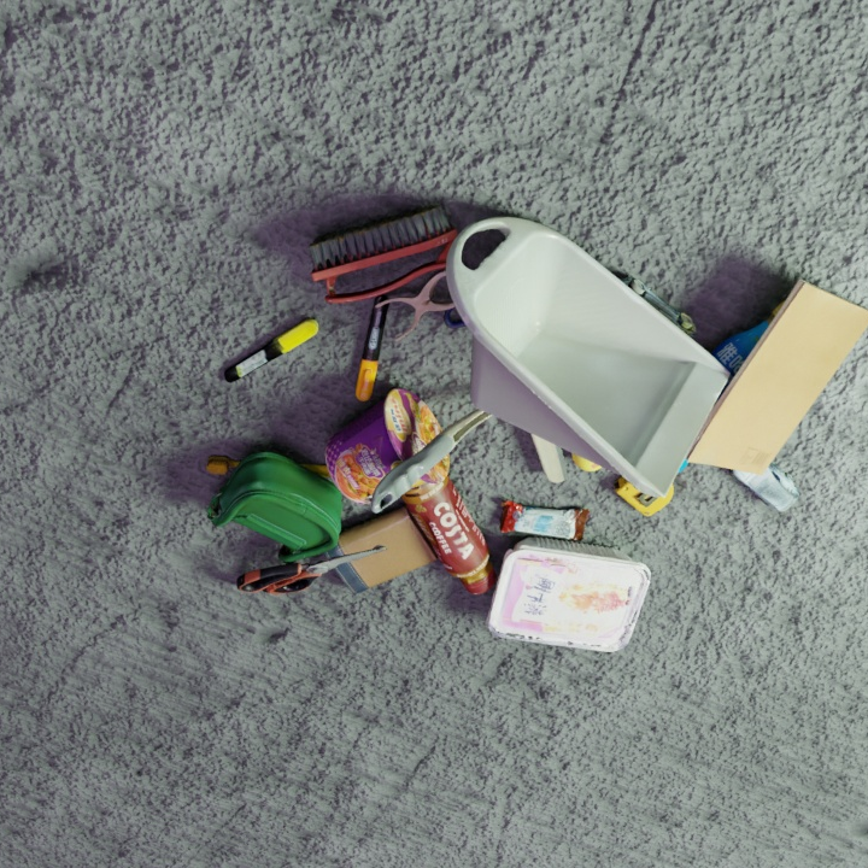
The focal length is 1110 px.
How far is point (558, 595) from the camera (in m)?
1.28
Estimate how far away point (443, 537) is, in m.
1.23
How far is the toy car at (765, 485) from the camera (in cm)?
124.6
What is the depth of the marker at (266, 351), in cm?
116.5
